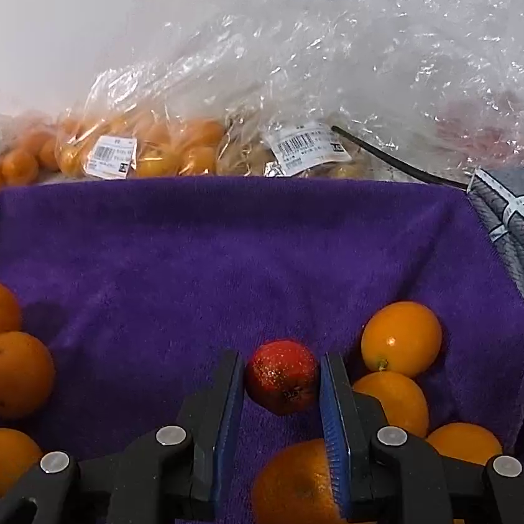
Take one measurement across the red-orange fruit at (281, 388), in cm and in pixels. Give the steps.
Physical size ~ 2.4 cm
Edges: (281, 339), (281, 416)
Apparent size = 416 - 339 = 77 px
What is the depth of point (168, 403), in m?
0.147
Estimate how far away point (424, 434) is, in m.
0.112
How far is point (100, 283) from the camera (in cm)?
20.1
